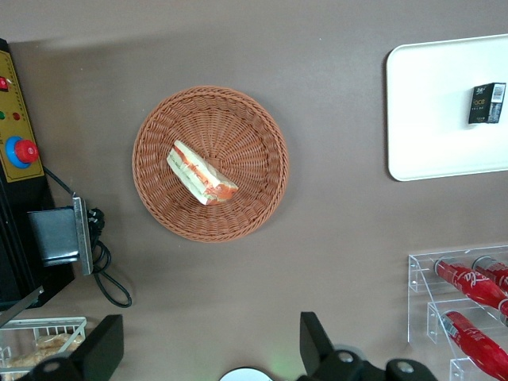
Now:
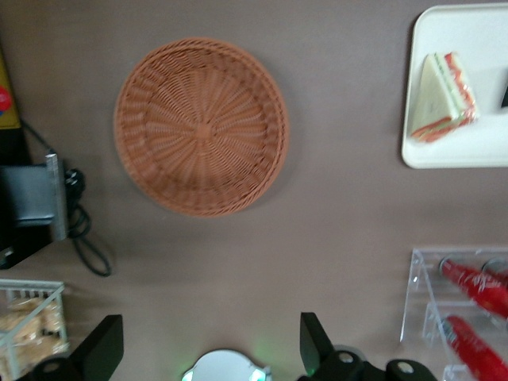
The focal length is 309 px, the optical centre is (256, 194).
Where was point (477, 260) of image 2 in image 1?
[467, 259]
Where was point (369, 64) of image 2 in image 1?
[352, 95]
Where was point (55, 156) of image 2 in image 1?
[80, 198]
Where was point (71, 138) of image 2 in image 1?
[90, 180]
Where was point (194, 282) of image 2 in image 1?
[211, 305]
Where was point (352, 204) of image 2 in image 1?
[349, 218]
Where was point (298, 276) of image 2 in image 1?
[307, 289]
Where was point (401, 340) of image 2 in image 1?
[408, 341]
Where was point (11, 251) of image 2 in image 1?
[42, 289]
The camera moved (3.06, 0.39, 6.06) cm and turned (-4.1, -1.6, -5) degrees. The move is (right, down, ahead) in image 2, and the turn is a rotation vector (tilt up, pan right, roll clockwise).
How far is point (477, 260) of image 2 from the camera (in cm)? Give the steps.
In image 1: (467, 259)
Lens distortion: small
Corrected for the turn = (467, 259) rotated by (4.1, 1.6, 5) degrees = (471, 256)
Disparity in x = 471 − 477 = -6 px, too small to triangulate
Depth by eye ≈ 62.2 cm
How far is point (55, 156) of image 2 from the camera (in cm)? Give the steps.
In image 1: (80, 198)
Lens distortion: small
Corrected for the turn = (80, 198) rotated by (4.1, 1.6, 5) degrees = (92, 161)
Disparity in x = 92 − 55 = 37 px
Pixels from centre = 92 − 256 = -164 px
Depth = (focal length × move right − pixels from centre × move ahead) ÷ disparity = (309 × 3.06 − (-164) × 6.06) ÷ 37 = (945.54 − (-993.84)) ÷ 37 = 1939.38 ÷ 37 = 52.4 cm
